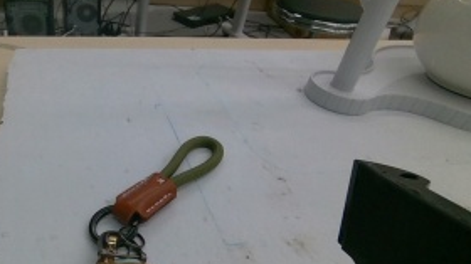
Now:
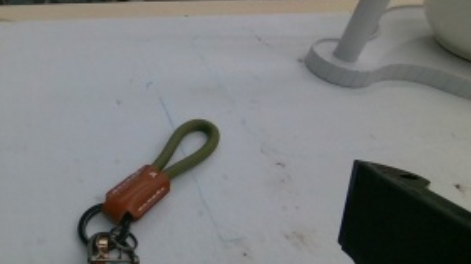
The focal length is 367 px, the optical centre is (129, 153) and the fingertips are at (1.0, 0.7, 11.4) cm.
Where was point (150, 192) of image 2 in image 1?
[158, 196]
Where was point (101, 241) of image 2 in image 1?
[111, 238]
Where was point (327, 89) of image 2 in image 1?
[324, 116]
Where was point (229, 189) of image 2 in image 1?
[233, 199]
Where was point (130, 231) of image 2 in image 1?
[138, 231]
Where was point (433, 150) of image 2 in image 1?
[427, 172]
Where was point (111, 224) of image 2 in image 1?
[120, 224]
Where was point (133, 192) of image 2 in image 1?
[141, 196]
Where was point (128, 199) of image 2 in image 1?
[137, 201]
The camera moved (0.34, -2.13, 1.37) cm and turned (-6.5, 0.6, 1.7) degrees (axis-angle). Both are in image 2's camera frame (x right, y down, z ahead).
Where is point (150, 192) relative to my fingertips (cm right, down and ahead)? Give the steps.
Match in image 1: (158, 196)
Lens distortion: small
With the camera's turn undone = (158, 196) rotated by (6.5, -0.6, -1.7) degrees = (155, 153)
Shift in y = 153 − 192 = -39 px
Pixels from centre = 153 − 153 = 0 px
Depth = (focal length × move down − pixels from centre × move ahead) ÷ shift = (367 × (-2.13) − 0 × 1.37) ÷ (-39) = (-781.71 − 0) ÷ (-39) = -781.71 ÷ (-39) = 20.0 cm
Right of the camera = (x − centre x) × depth ÷ focal length = (150 − 129) × 20.0 ÷ 367 = 1.1 cm
Down from the camera = (y − centre y) × depth ÷ focal length = (192 − 153) × 20.0 ÷ 367 = 2.1 cm
From the fingertips = (right, down, depth) − fingertips = (1.1, 2.1, 20.0) − (1.0, 0.7, 11.4) = (0.1, 1.4, 8.6) cm
Between the fingers? no
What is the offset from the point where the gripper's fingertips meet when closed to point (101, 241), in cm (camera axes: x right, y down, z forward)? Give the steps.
Match in image 1: (111, 238)
Lens distortion: small
With the camera's turn undone = (111, 238) rotated by (6.5, -0.6, -1.7) degrees = (109, 196)
Shift in y = 196 − 241 = -45 px
Pixels from centre = 196 − 153 = 43 px
Depth = (focal length × move down − pixels from centre × move ahead) ÷ shift = (367 × (-2.13) − 43 × 1.37) ÷ (-45) = (-781.71 − 58.91) ÷ (-45) = -840.62 ÷ (-45) = 18.7 cm
Right of the camera = (x − centre x) × depth ÷ focal length = (101 − 129) × 18.7 ÷ 367 = -1.4 cm
Down from the camera = (y − centre y) × depth ÷ focal length = (241 − 153) × 18.7 ÷ 367 = 4.5 cm
From the fingertips = (right, down, depth) − fingertips = (-1.4, 4.5, 18.7) − (1.0, 0.7, 11.4) = (-2.4, 3.8, 7.3) cm
Between the fingers? no
